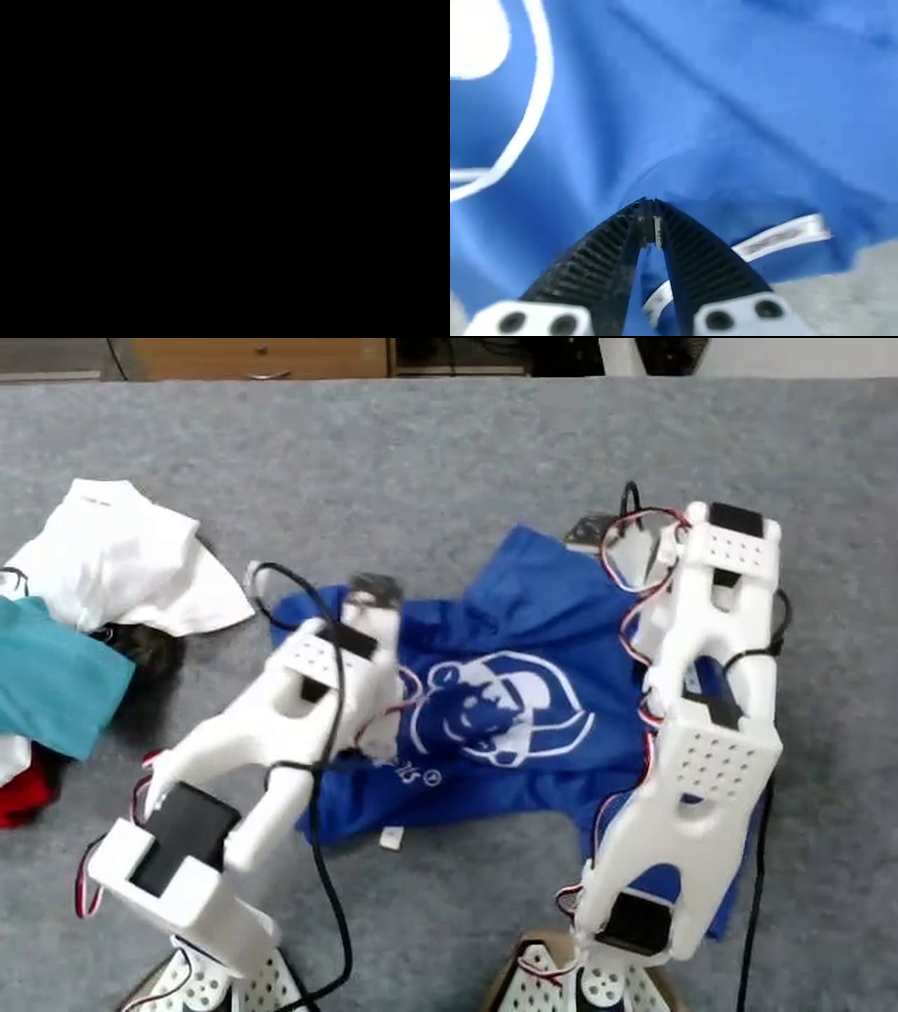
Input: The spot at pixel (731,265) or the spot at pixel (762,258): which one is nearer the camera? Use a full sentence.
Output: Weighing the spot at pixel (731,265) against the spot at pixel (762,258) for camera distance, the nearer is the spot at pixel (731,265).
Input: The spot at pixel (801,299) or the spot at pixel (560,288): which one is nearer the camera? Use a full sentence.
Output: Weighing the spot at pixel (801,299) against the spot at pixel (560,288) for camera distance, the nearer is the spot at pixel (560,288).
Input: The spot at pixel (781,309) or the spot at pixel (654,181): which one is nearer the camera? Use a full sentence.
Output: Weighing the spot at pixel (781,309) against the spot at pixel (654,181) for camera distance, the nearer is the spot at pixel (781,309).
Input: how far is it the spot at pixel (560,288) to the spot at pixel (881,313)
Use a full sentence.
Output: A straight line from the spot at pixel (560,288) to the spot at pixel (881,313) would be 13.9 cm long.
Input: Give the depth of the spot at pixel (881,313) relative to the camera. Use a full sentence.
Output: The z-distance from the camera to the spot at pixel (881,313) is 14.1 cm.
